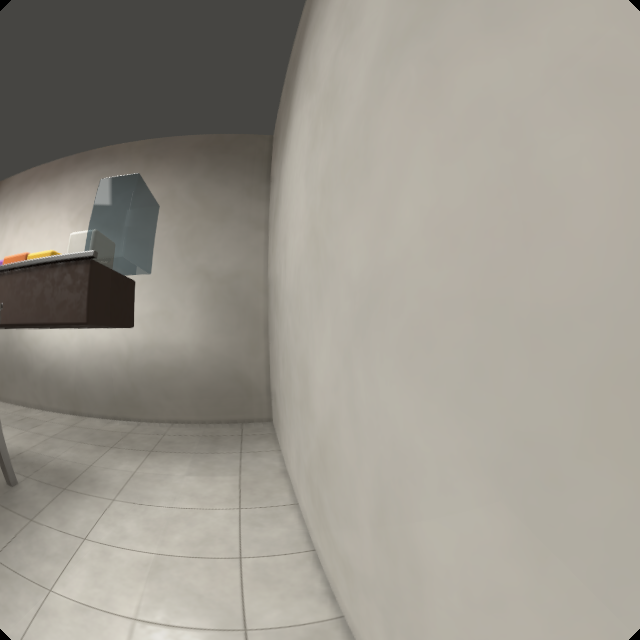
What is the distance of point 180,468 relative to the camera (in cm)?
116.9

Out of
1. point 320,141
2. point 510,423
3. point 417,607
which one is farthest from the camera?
point 320,141

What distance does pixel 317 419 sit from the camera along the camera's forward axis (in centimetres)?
59.8

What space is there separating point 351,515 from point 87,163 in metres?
3.43

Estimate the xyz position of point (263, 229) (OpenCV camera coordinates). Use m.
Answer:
(-0.481, -0.770, 2.156)

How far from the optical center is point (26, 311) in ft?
2.44

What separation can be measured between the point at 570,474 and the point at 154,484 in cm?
147.4

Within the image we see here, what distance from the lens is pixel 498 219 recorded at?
0.13 metres

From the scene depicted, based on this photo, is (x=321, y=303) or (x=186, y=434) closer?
(x=321, y=303)

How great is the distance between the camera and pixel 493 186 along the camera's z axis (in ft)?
0.43

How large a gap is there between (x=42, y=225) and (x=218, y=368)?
8.139ft

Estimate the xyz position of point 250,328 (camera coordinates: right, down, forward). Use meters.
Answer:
(-0.555, 0.068, 2.091)

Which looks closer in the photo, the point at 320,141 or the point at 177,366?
the point at 320,141

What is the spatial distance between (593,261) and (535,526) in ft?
0.49

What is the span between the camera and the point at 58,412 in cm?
154.6

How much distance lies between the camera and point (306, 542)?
0.70 m

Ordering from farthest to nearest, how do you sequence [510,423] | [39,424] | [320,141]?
[39,424] → [320,141] → [510,423]

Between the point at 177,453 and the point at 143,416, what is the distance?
29.82 inches

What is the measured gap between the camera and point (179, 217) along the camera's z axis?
1971 mm

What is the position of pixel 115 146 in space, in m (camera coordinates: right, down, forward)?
(-2.120, -1.799, 1.781)

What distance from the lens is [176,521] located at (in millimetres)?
728

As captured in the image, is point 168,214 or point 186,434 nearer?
point 186,434

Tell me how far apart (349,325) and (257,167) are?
2355mm
